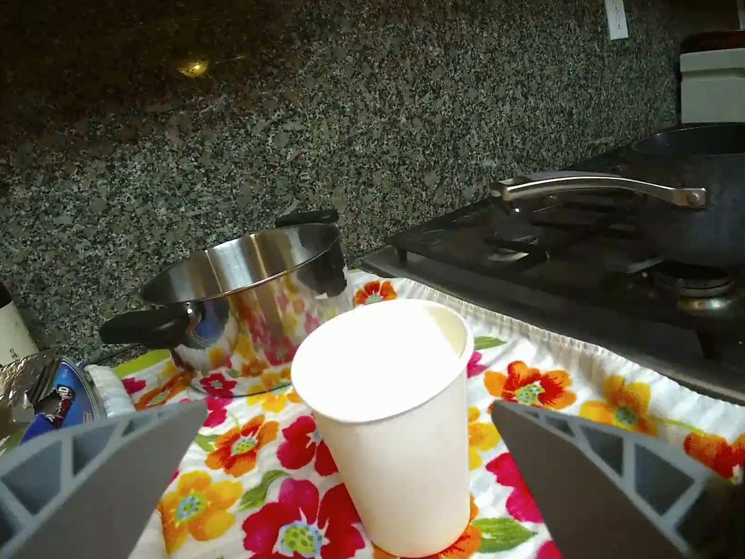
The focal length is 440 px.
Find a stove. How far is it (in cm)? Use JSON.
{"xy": [565, 265], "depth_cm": 43.6}
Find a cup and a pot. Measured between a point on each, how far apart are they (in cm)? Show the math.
Cup: pixel (378, 375), depth ≈ 23.0 cm
Pot: pixel (236, 309), depth ≈ 33.6 cm
Difference across the image ≈ 10.5 cm
Depth difference = 33.6 − 23.0 = 10.6 cm
Distance = √(difference across the image² + depth difference²) = √(10.5² + 10.6²) = 14.9 cm
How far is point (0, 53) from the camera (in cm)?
43.7
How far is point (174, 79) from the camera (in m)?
0.53
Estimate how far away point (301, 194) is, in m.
0.64
